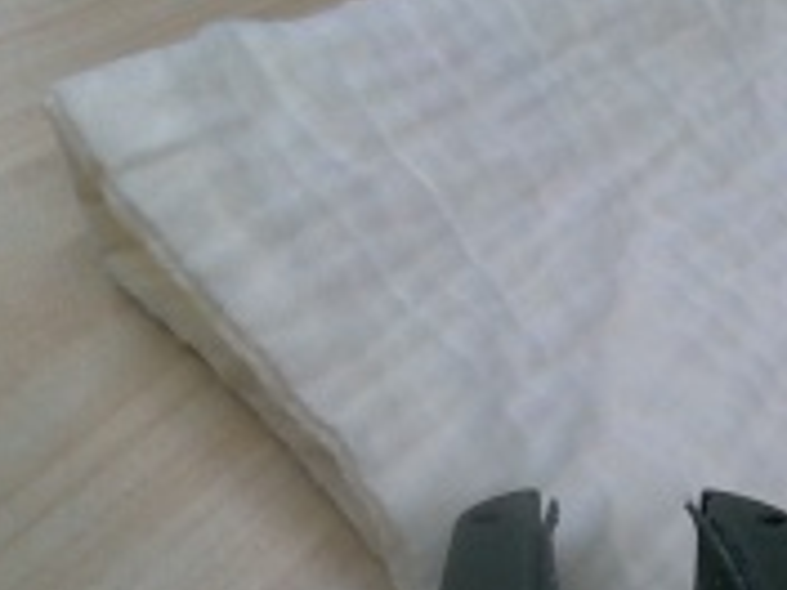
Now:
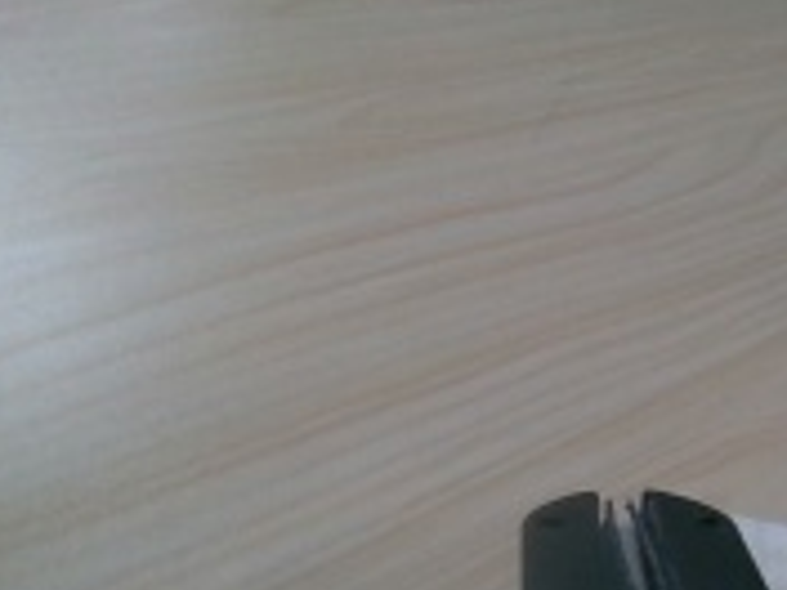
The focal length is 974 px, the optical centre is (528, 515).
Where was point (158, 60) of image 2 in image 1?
out of view
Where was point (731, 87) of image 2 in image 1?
out of view
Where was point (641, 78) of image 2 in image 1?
out of view
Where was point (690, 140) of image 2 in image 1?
out of view
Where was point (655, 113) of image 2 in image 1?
out of view
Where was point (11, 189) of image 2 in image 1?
out of view
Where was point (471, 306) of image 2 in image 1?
out of view
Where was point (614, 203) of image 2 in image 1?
out of view
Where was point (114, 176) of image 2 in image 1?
out of view
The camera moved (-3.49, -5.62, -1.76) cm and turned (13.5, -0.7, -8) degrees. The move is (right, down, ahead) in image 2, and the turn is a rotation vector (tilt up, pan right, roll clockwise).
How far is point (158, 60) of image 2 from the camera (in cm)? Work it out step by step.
Same point in image 1: out of view, so can't triangulate
Depth by eye ~ 28.4 cm
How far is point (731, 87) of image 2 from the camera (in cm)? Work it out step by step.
Same point in image 1: out of view, so can't triangulate
Depth by eye ~ 39.6 cm
